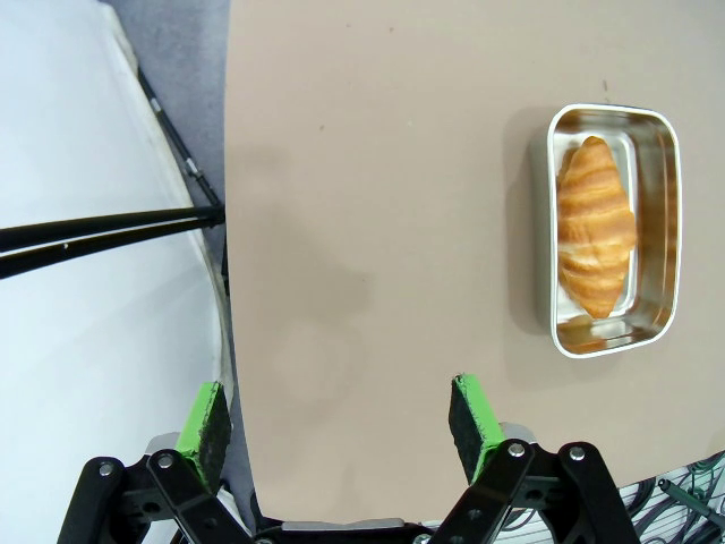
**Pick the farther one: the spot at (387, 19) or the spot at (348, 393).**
the spot at (348, 393)

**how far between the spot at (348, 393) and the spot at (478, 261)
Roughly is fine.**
0.15 meters

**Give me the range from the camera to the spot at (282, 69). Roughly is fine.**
0.29 meters

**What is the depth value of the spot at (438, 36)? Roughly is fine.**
0.28 meters

